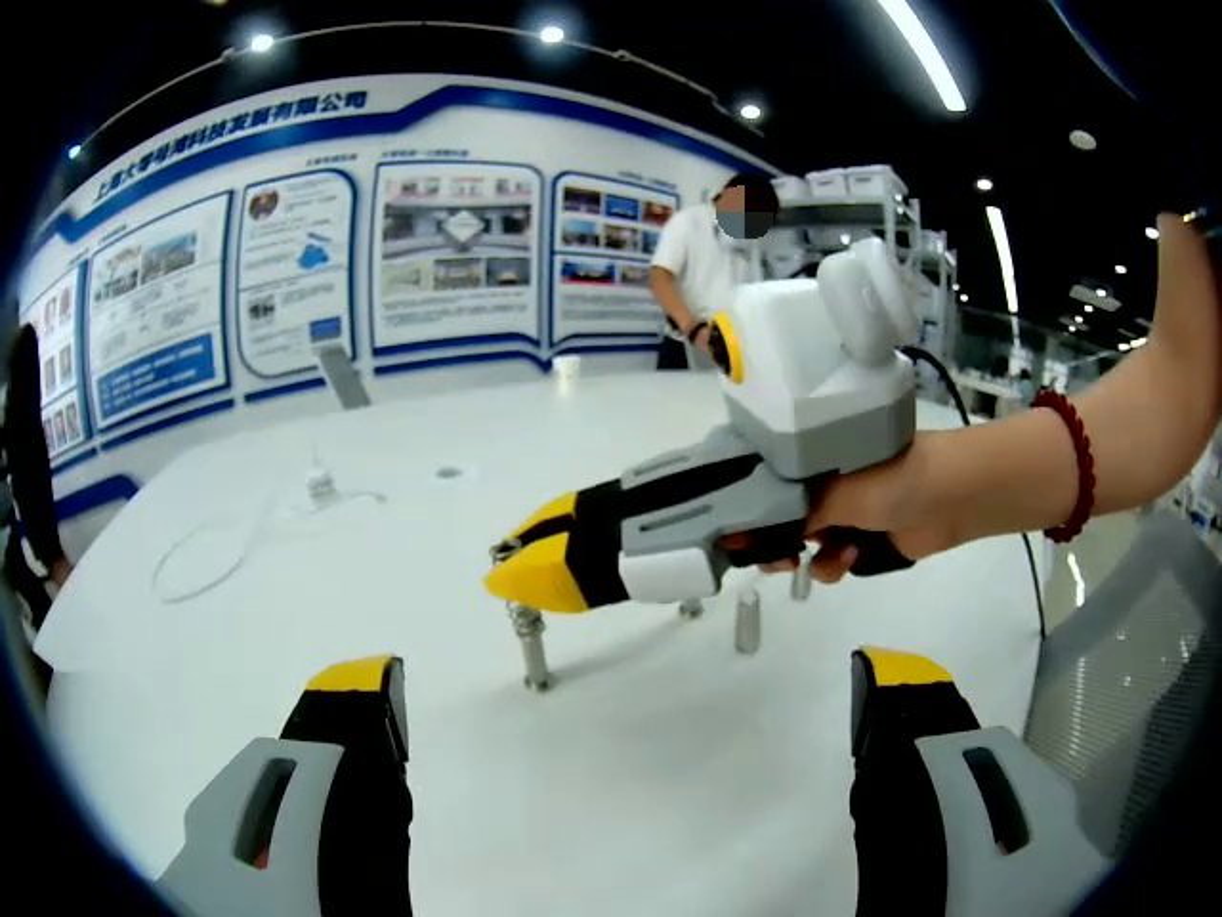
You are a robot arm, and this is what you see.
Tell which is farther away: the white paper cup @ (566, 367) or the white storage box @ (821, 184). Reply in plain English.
Probably the white storage box.
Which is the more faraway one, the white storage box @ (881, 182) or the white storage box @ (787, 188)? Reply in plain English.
The white storage box @ (787, 188), by depth.
